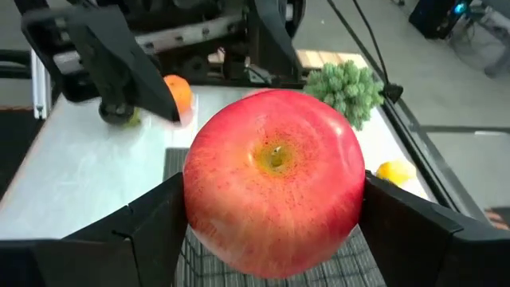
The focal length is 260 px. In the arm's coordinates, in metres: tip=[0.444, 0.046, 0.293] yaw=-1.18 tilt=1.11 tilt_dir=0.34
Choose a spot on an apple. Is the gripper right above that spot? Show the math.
Apple: pixel (275, 163)
Going straight down, the gripper lands at: (279, 185)
Error right in the picture ≈ -0.005 m
Error up in the picture ≈ -0.008 m (as if seen from straight overhead; perspective puts the point's pixel above the landing spot)
Picture right, in the arm's axes = (cos(yaw), sin(yaw)) = (cos(-1.18), sin(-1.18)) = (0.381, -0.925)
Picture up, in the arm's axes = (-sin(yaw), cos(yaw)) = (0.925, 0.381)
Move = error right × picture right + error up × picture up = -0.005 × (0.381, -0.925) + (-0.008) × (0.925, 0.381) = (-0.009, 0.002) m
Goal = tip + move = (0.444, 0.046) + (-0.009, 0.002) = (0.435, 0.048) m
Distance to move = √((-0.009)² + 0.002²) = 0.009 m
Lined up (within 0.02 m)? 0.009 < 0.02, so yes
